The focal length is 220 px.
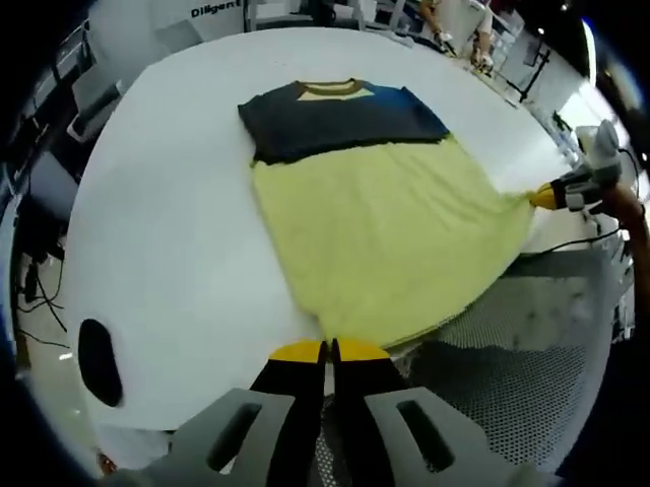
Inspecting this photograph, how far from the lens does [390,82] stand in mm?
393

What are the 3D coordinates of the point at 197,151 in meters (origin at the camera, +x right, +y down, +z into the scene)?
(-0.181, -0.126, 0.236)

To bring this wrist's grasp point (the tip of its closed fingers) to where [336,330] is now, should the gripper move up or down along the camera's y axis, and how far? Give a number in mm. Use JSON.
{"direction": "down", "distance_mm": 24}

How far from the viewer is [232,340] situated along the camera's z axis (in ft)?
0.527

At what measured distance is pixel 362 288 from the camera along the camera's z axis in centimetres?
19.3

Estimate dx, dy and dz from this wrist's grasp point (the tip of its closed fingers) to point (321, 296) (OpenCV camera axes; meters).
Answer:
(-0.004, -0.003, 0.062)

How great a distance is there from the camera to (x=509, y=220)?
26.0 centimetres

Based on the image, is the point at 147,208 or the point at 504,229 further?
the point at 504,229

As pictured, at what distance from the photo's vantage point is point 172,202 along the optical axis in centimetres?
20.2

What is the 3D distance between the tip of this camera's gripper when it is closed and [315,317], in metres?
0.058

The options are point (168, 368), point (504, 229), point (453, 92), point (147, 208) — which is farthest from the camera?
point (453, 92)

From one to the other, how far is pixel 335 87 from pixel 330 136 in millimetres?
166

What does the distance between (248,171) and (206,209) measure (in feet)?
0.215

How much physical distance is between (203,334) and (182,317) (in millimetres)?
28

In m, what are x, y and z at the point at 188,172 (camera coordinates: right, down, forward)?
(-0.179, -0.089, 0.221)

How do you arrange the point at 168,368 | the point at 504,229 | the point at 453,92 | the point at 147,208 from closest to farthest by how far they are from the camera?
the point at 168,368 < the point at 147,208 < the point at 504,229 < the point at 453,92

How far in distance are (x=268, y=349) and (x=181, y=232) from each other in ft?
0.492

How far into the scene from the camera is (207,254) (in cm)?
18.7

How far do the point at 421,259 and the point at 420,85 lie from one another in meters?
0.509

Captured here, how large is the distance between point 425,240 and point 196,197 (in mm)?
264

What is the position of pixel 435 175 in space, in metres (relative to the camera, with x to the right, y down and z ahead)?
(0.151, -0.097, 0.270)

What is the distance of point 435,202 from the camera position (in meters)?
0.249

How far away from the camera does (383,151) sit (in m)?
0.270

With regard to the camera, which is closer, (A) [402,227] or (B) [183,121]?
(A) [402,227]

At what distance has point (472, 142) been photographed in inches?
13.52

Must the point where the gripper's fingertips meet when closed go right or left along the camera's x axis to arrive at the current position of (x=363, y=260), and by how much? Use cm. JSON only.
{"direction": "right", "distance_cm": 3.5}

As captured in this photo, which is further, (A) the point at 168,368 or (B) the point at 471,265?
(B) the point at 471,265
